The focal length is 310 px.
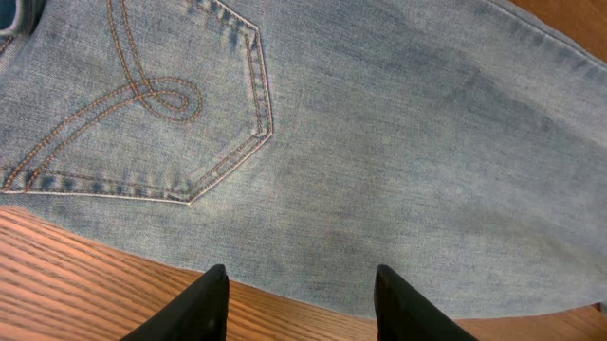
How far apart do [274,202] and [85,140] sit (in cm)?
11.9

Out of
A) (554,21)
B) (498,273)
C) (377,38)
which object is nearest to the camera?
(377,38)

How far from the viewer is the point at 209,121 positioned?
19.2 cm

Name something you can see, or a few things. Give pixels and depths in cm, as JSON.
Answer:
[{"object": "stitched back pocket", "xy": [143, 114], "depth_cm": 18.2}]

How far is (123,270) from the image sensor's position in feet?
0.666

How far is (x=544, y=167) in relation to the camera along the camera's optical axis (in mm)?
260

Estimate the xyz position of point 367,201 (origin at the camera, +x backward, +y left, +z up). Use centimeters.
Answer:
(-23.0, -4.7, -2.2)

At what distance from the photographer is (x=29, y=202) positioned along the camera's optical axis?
0.561 feet

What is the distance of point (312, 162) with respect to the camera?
0.699ft

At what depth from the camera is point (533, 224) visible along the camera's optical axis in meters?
0.274

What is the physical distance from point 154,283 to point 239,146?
112mm

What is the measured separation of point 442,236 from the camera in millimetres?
254

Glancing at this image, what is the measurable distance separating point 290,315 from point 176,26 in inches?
8.52

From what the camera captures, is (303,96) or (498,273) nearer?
(303,96)

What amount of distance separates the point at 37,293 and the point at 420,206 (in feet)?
0.887

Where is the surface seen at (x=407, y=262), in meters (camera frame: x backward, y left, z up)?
(-0.252, -0.085, -0.075)

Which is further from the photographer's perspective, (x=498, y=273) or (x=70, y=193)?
(x=498, y=273)

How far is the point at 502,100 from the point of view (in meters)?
0.236
